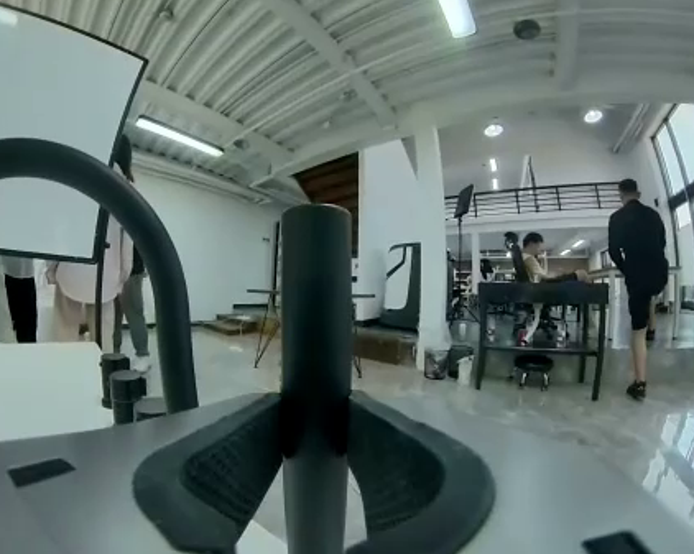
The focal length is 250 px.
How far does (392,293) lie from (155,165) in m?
4.077

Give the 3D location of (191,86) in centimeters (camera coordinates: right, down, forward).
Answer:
(-166.4, -212.5, 198.8)

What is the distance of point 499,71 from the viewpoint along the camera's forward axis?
189.0 centimetres

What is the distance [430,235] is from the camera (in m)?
2.472

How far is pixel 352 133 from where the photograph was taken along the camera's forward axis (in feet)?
9.747

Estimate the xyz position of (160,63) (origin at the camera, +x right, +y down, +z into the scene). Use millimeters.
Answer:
(-1795, -2149, 1558)

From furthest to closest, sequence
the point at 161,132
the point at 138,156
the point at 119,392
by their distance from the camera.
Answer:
the point at 138,156
the point at 161,132
the point at 119,392

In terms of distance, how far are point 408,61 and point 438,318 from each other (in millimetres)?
2506

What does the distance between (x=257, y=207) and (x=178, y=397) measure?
5.228 meters

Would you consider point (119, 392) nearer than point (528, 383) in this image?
Yes

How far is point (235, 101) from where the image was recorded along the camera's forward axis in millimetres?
2368

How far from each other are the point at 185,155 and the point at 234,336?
3.128 m

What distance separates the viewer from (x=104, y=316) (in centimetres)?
99.8

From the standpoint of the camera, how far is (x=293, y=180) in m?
4.206

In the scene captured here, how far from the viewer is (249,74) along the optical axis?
1997 millimetres

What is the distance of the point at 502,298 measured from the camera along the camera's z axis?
182.4cm

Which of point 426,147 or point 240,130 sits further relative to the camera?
point 240,130

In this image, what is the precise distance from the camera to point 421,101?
2506mm

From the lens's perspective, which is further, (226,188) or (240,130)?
(226,188)

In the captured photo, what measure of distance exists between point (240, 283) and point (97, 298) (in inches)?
163.76

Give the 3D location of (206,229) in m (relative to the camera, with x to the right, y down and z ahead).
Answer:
(-2.547, -0.869, 4.026)

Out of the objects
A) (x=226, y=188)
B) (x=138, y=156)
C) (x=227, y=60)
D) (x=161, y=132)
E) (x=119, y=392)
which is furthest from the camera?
(x=226, y=188)

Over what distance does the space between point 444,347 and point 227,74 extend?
11.336ft
